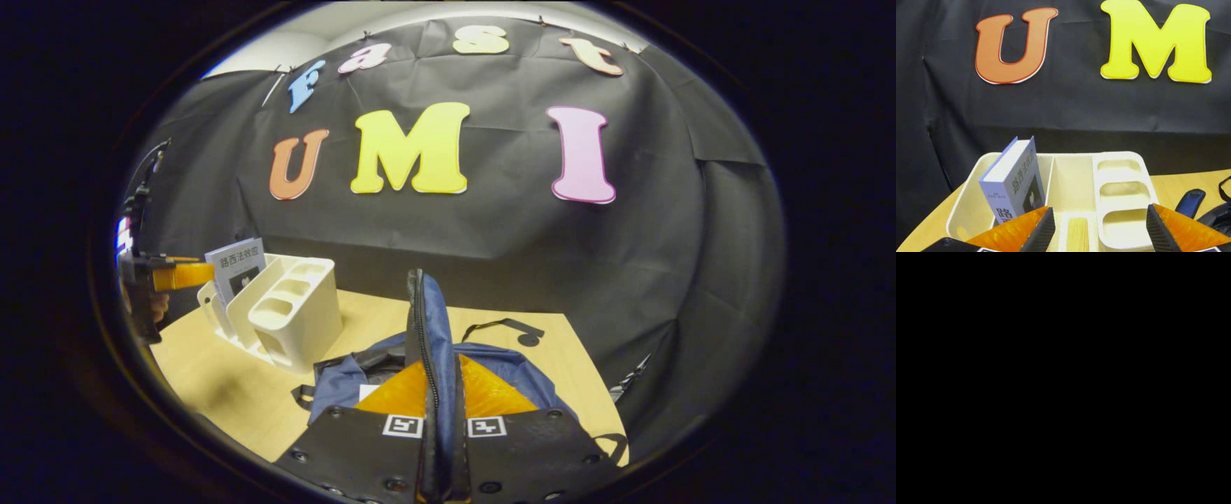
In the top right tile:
Question: Which of these is closer to the viewer: point (1031,74) or the cream bookshelf @ (1119,198)?
Options: the cream bookshelf @ (1119,198) | point (1031,74)
Answer: the cream bookshelf @ (1119,198)

Question: Checking: how far is point (1222,237) from the cream bookshelf @ (1119,198)?
Options: 24 mm | 231 mm | 108 mm | 51 mm
Answer: 231 mm

Question: Length of the straight line joining point (1201,53) and point (1185,95)?
Options: 162 mm | 100 mm | 427 mm | 263 mm
Answer: 162 mm

Question: Camera-to-point (1065,28) range?
Options: 1479 mm | 2484 mm | 525 mm | 881 mm
Answer: 525 mm

Question: Along the viewing direction, how far away is point (1222,237)?
Options: 42 mm | 60 mm
Answer: 60 mm

Question: What's the distance from my viewpoint to point (1185,95)?
Options: 848 mm | 474 mm
Answer: 474 mm

